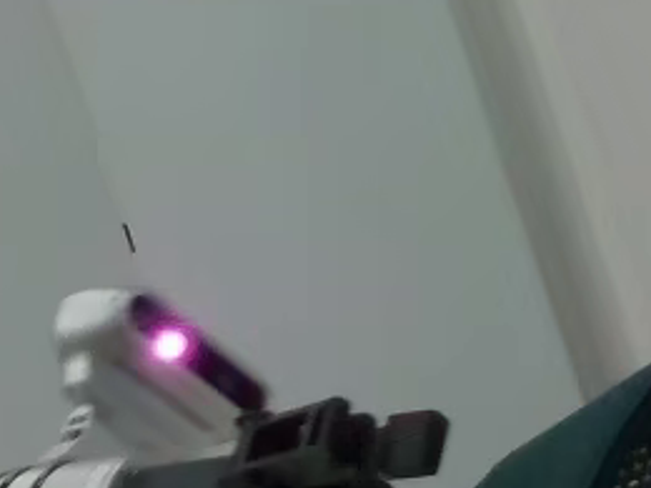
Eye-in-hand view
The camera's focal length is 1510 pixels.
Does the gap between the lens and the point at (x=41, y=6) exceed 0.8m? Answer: Yes
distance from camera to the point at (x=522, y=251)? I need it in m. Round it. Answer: Its depth is about 1.4m.
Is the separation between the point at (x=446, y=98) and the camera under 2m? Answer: Yes
